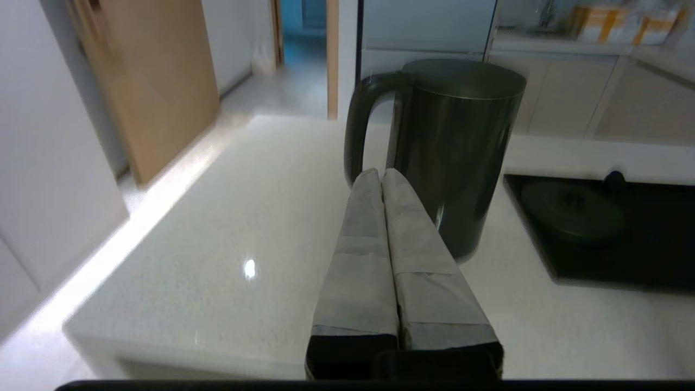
point (366, 56) distance from lens:
1.85 metres
point (50, 35) depth from viewpoint:
1.36 metres
the kettle at (456, 146) distance from viewpoint:
0.35 metres
est. distance point (113, 75) to the kettle at (456, 146):
2.06 metres
farther from camera (point (353, 71) vs point (361, 133)):
point (353, 71)
